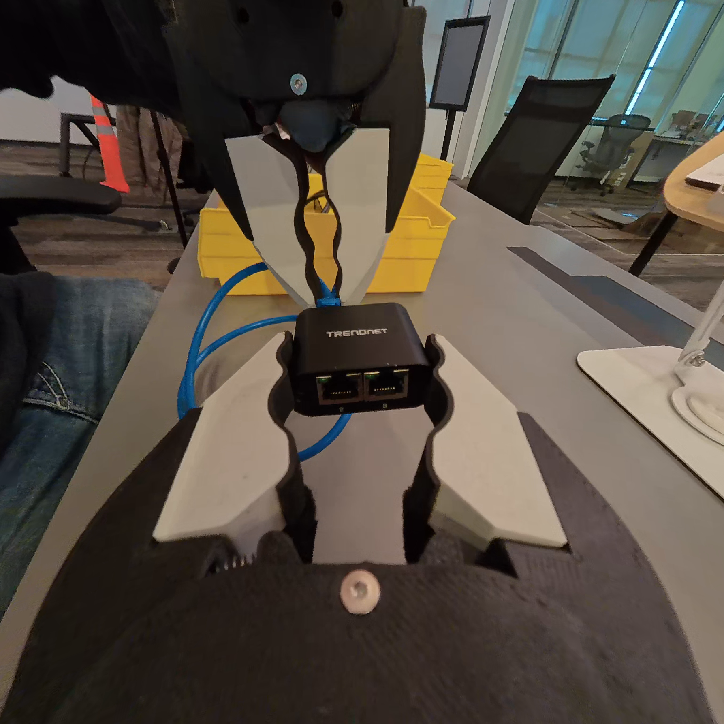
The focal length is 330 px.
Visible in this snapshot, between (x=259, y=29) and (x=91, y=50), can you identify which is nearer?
(x=259, y=29)

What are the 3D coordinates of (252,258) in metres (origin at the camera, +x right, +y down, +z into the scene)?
(-0.125, -0.117, 0.373)

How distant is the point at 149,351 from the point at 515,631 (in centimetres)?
35.3

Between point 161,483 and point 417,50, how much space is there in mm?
157

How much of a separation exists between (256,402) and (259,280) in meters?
0.335

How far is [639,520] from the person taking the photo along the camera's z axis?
22.6 cm

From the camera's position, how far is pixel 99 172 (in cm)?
304.8

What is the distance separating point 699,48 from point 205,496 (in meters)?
7.681

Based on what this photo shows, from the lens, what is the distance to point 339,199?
0.144 meters

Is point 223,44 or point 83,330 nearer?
point 223,44

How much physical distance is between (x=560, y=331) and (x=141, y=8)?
1.533 feet

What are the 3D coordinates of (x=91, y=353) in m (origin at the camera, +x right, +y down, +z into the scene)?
(-0.263, -0.007, 0.315)

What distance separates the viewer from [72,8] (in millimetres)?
195

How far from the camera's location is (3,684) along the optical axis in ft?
0.448

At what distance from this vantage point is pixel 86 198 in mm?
397

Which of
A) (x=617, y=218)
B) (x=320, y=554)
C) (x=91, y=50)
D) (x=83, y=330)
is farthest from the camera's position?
(x=617, y=218)

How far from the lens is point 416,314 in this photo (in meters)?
0.417

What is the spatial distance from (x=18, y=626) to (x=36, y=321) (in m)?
0.255

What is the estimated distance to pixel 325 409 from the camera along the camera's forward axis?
4.78 inches

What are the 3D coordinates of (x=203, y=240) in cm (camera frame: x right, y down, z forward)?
(-16.9, -12.8, 34.8)

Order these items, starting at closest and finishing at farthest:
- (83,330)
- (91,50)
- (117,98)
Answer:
(91,50) → (117,98) → (83,330)

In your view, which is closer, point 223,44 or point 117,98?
point 223,44

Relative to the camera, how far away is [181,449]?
0.252 ft
